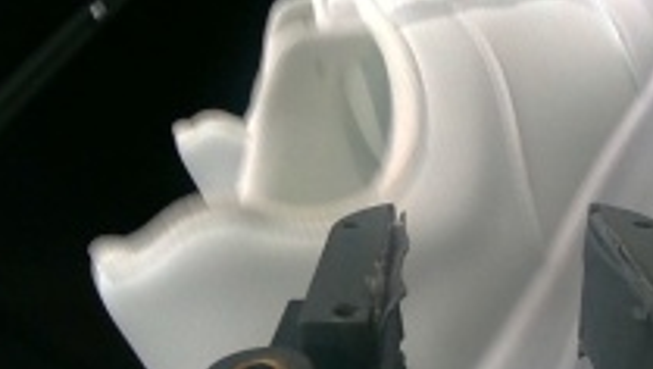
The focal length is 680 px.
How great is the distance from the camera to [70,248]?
1.352 meters

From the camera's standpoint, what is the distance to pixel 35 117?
1.328m

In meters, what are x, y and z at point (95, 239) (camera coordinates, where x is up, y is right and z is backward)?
(-0.107, -0.434, -1.378)

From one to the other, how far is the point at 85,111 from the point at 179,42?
0.241 metres

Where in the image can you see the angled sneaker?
[507,82]

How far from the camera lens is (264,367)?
7.3 cm

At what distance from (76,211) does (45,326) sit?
21.9cm

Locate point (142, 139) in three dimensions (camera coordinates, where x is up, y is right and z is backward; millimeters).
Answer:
(88, -360, -1436)

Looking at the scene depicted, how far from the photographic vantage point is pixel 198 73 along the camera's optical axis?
1.505m

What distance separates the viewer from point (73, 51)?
1349mm

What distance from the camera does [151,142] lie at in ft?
4.745

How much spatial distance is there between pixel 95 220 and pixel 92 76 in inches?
10.76

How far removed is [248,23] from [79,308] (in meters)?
0.693

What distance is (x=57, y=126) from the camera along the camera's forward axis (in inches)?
53.10

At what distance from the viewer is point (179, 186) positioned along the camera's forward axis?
4.828 feet
